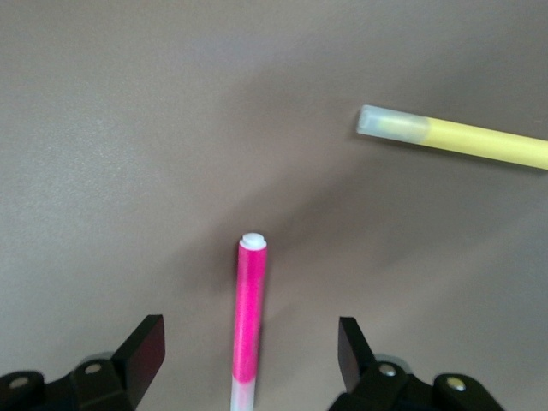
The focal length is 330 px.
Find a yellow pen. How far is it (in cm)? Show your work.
Location: (383, 123)
Endpoints: (452, 150), (457, 123)
Span in pixels = √((457 − 452)² + (150 − 123)²) = 27 px
Real span ≈ 1.5 cm
Depth = focal length × real span / span in pixels = 330 × 1.5 / 27 = 18.3 cm
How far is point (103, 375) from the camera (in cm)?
10.5
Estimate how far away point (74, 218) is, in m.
0.184
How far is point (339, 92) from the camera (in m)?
0.179
